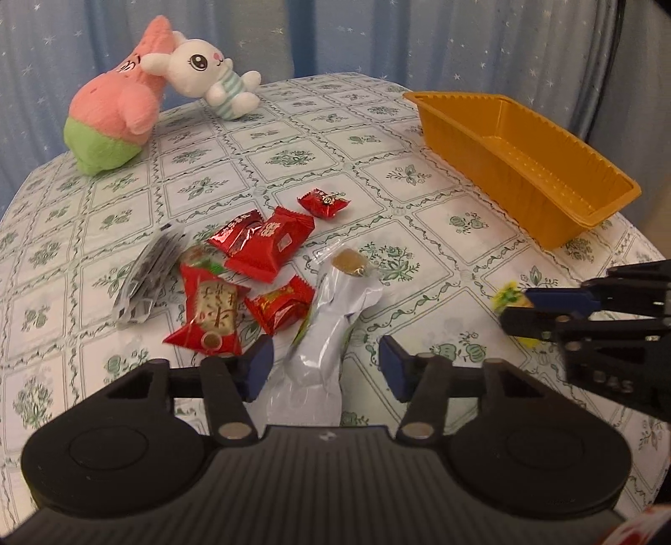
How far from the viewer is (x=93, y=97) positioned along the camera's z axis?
0.891 feet

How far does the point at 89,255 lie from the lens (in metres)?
0.236

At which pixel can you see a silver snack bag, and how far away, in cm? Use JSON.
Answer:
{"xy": [331, 331], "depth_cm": 16.8}

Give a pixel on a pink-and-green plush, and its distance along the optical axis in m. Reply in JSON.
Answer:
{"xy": [113, 109], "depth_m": 0.280}

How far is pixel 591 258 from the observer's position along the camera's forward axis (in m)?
0.236

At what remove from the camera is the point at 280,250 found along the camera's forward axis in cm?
22.1

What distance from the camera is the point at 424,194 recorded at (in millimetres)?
292

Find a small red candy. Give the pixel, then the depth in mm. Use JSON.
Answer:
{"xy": [324, 202], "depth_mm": 258}

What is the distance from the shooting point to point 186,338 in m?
0.160

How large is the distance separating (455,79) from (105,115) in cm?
86.5

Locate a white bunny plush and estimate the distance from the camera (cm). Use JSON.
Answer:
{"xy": [210, 80], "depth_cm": 36.4}

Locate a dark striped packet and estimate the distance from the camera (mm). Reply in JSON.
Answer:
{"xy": [149, 273], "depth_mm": 191}

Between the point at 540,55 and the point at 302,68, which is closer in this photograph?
the point at 302,68

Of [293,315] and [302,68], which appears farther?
[302,68]

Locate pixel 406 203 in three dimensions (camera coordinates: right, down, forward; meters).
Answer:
(0.073, -0.058, 0.282)

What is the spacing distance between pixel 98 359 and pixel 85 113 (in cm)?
31.1

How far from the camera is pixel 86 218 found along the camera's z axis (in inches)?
10.83

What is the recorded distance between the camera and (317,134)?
378 millimetres

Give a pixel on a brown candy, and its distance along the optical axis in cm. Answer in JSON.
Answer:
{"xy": [349, 260], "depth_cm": 22.1}

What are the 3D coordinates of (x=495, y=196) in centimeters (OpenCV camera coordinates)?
(17.2, -7.0, 28.3)

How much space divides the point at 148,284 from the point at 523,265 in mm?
290

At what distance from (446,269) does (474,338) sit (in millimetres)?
61

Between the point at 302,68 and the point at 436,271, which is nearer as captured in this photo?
the point at 436,271
